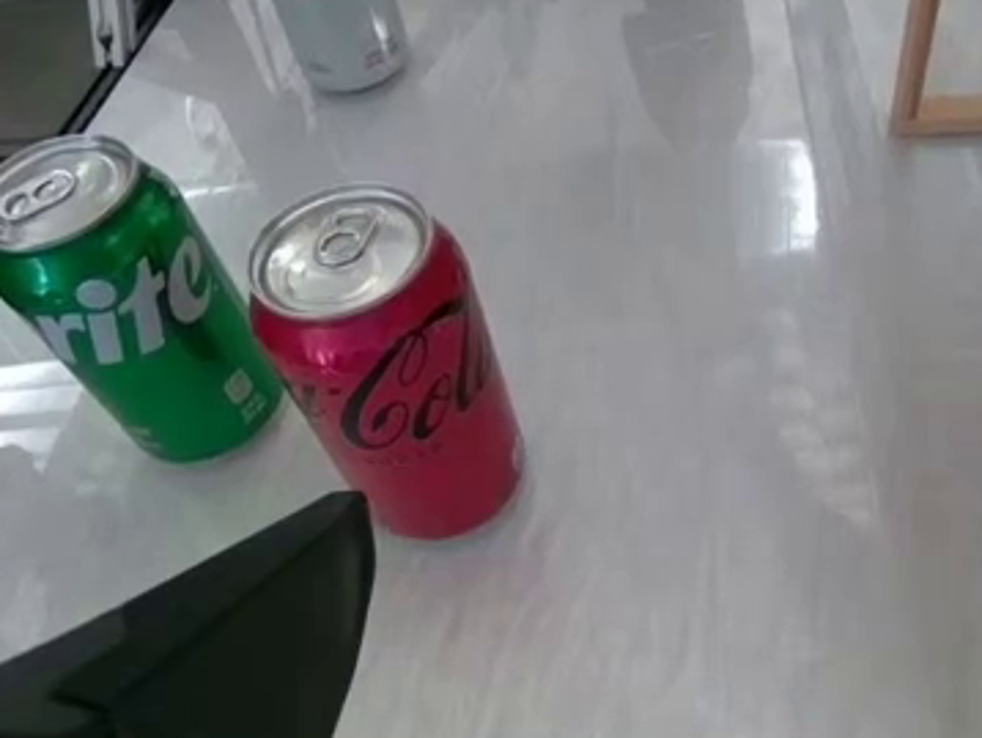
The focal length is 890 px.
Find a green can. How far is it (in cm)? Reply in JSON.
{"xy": [100, 264], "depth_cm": 28.0}
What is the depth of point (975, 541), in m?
0.310
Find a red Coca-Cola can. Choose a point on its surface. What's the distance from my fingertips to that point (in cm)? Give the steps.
Where the fingertips would meet: at (682, 540), depth ≈ 10.9 cm
Red Coca-Cola can: at (368, 325), depth ≈ 24.2 cm
Ahead = object depth - fingertip depth = 24.2 - 10.9 = 13.3 cm
Right of the fingertips ≈ -7.3 cm
Down from the fingertips ≈ -3.6 cm
Straight-line distance = sqrt(ahead^2 + right^2 + down^2) = sqrt(13.3^2 + (-7.3)^2 + (-3.6)^2) = 15.6 cm
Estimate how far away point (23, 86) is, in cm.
58.2
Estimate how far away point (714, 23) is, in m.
0.538
